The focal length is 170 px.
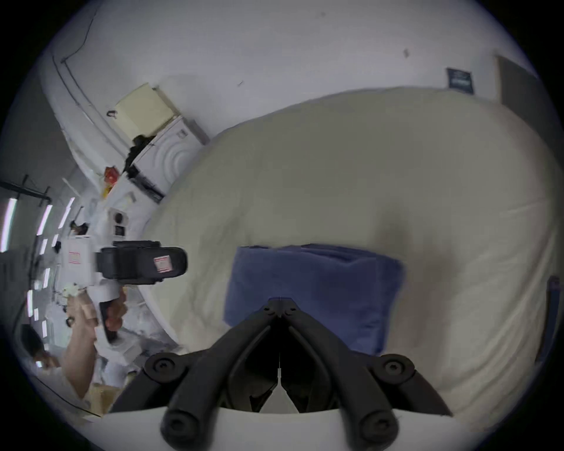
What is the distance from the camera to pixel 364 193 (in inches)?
10.17

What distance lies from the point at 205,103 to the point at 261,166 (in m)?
1.066

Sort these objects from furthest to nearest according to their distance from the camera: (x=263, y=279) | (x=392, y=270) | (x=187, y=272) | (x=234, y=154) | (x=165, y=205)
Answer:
(x=165, y=205), (x=234, y=154), (x=187, y=272), (x=263, y=279), (x=392, y=270)

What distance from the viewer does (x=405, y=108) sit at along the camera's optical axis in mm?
342

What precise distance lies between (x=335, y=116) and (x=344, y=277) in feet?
1.731

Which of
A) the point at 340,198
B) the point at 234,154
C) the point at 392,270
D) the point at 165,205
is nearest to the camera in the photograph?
the point at 392,270

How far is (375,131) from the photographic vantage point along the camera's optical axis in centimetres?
33.6

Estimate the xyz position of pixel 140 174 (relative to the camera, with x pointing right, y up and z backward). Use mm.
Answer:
(-957, 347, -827)

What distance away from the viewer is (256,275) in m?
0.256

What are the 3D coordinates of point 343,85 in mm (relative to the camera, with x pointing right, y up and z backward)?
(324, 740, -637)

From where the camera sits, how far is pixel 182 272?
0.522 ft

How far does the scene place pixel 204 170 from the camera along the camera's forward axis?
72.9cm

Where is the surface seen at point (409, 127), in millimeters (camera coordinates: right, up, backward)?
(321, 247, -290)

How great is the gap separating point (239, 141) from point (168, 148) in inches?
27.36

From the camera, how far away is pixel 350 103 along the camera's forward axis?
497 mm

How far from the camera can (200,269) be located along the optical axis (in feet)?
1.134

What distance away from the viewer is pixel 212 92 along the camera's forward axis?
872 mm

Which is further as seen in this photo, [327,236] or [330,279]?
[327,236]

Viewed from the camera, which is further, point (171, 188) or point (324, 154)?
point (171, 188)

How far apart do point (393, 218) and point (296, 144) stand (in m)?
0.352

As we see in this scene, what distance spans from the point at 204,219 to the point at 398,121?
24.16 inches

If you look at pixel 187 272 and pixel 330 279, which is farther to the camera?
pixel 187 272

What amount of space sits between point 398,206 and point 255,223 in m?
0.266
